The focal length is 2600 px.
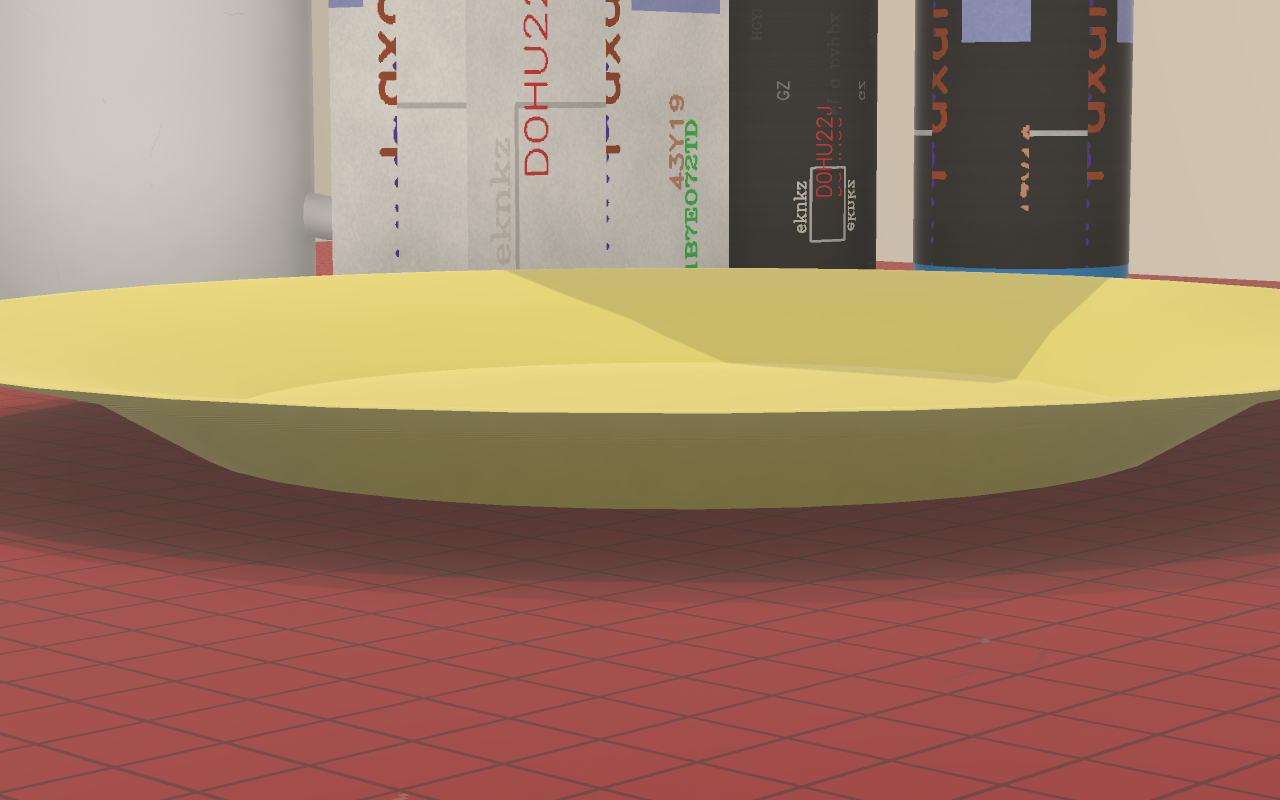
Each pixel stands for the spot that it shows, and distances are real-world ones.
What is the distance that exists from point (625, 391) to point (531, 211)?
0.12 metres

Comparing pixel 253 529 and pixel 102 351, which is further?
pixel 102 351

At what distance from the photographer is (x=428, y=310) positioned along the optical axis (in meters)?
0.45

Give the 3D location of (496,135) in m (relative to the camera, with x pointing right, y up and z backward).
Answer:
(-0.028, 0.051, -0.502)

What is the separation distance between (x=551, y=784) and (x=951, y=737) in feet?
0.11

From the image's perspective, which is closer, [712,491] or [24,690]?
[24,690]

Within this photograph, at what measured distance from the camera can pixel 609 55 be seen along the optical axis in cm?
52.7

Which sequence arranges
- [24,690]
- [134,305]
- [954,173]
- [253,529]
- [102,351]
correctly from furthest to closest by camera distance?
[954,173] > [134,305] > [102,351] > [253,529] > [24,690]

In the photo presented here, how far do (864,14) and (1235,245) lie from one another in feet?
11.50

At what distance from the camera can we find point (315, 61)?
515.1 centimetres

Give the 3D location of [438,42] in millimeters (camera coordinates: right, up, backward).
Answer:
(-38, 68, -497)

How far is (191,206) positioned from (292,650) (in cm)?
33.5

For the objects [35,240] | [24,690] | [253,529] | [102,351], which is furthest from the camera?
[35,240]

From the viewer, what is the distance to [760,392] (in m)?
0.40

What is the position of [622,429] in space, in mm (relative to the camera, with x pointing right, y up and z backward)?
(-2, -3, -276)

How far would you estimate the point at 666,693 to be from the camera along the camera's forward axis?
21.3 cm

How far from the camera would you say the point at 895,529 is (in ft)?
0.96

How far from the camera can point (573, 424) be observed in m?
0.27

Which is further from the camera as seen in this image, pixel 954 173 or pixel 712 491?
pixel 954 173

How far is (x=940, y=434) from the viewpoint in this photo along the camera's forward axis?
0.29 m

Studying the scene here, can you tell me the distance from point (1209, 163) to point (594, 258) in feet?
11.81

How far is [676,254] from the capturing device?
1.804 ft

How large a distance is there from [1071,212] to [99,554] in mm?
278
